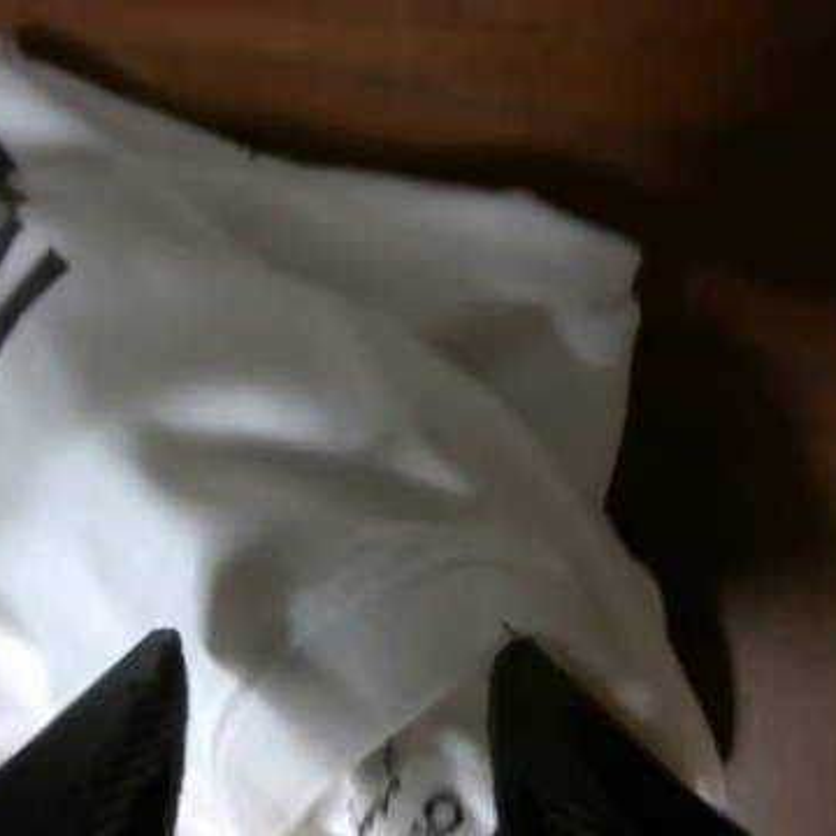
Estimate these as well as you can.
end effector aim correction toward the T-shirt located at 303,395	0.6cm left, 2.6cm up.
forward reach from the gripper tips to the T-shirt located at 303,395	3.3cm.
